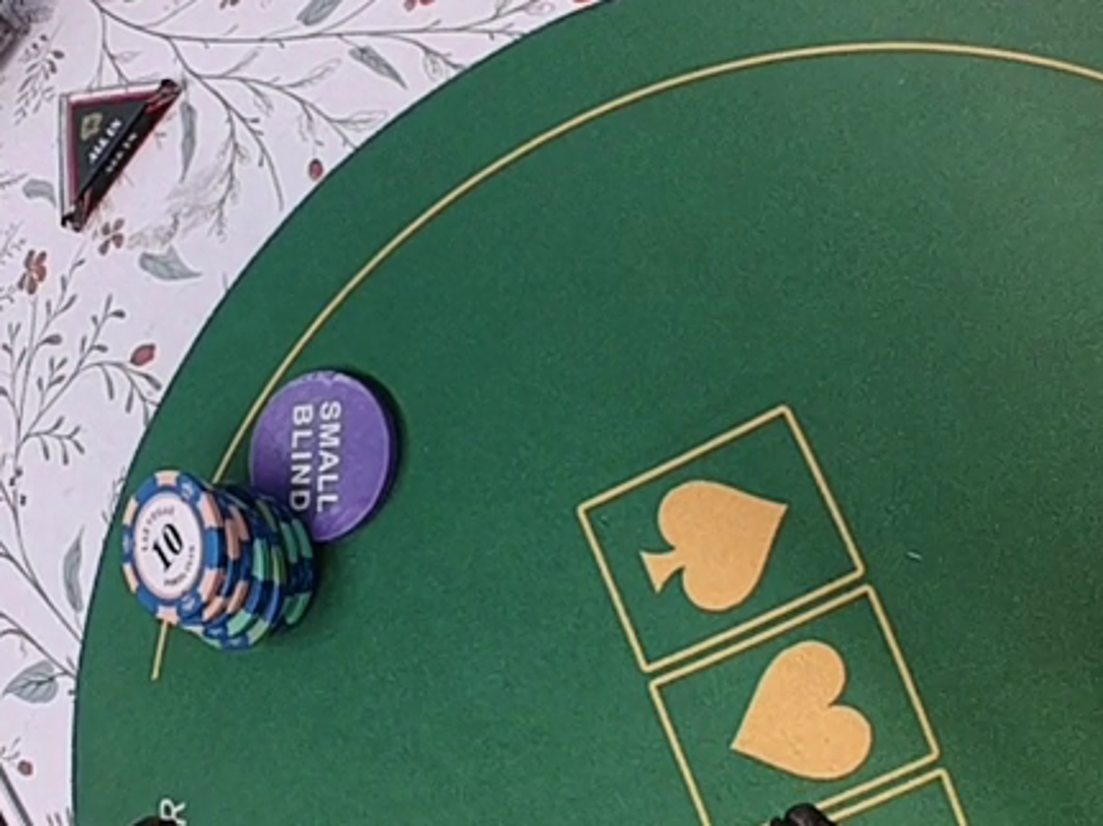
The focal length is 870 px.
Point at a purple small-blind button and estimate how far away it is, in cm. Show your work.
Location: (328, 448)
Edges: (285, 500), (375, 393)
Size in the image = √((375 − 285)² + (500 − 393)²) = 140 px
Actual size ≈ 3.9 cm
Depth = focal length × actual size ÷ size in the image = 870 × 3.9 ÷ 140 = 24.2 cm
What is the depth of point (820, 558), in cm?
18.1
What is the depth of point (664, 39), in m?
0.222
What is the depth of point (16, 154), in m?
0.339
